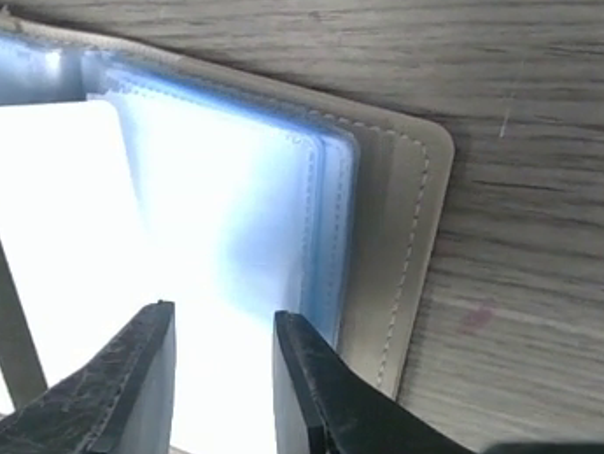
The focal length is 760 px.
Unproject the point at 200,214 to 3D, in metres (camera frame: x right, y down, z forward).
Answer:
(-0.021, -0.003, 0.155)

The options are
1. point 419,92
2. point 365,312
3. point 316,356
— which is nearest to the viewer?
point 316,356

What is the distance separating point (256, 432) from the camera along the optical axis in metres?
0.172

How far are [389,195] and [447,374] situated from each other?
3.9 cm

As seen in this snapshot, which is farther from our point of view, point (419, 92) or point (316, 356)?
point (419, 92)

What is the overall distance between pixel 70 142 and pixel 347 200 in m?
0.063

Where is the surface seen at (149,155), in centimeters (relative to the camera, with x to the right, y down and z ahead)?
(-3.2, -1.5, 15.7)

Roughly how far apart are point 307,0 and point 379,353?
7.1 centimetres

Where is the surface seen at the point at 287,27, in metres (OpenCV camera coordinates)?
(-0.003, -0.037, 0.143)

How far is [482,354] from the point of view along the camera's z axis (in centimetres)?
14.8

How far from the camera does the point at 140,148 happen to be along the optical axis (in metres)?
0.157

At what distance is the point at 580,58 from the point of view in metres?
0.120

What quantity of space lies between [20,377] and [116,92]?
0.081 metres

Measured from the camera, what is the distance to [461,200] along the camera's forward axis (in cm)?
13.8

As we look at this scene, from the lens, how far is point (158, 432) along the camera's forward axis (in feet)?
0.412

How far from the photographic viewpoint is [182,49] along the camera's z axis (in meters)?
0.156

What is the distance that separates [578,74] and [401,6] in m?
0.031

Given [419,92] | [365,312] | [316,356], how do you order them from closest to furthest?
[316,356]
[419,92]
[365,312]

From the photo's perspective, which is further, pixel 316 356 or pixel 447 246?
pixel 447 246

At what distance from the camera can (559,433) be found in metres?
0.146

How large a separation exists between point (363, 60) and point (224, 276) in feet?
0.172

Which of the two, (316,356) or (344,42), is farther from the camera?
(344,42)

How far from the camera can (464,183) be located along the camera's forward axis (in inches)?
5.39
